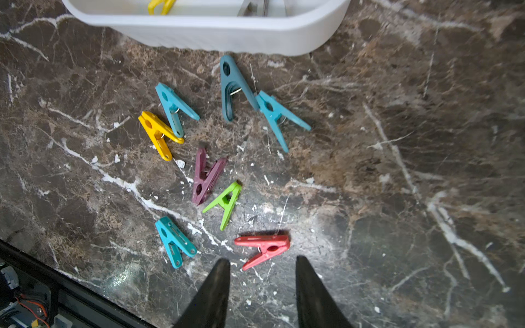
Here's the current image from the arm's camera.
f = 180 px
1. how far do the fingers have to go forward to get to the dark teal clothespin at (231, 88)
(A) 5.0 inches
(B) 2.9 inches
A
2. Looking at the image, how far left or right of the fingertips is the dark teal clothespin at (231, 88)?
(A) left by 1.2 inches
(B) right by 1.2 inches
A
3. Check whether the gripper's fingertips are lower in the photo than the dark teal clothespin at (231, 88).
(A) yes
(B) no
A
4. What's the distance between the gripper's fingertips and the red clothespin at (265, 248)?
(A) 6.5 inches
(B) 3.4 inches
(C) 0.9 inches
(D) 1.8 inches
B
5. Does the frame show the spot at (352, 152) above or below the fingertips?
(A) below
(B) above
B
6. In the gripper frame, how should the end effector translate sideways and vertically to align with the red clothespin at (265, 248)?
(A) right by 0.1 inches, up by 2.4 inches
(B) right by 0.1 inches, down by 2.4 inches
B
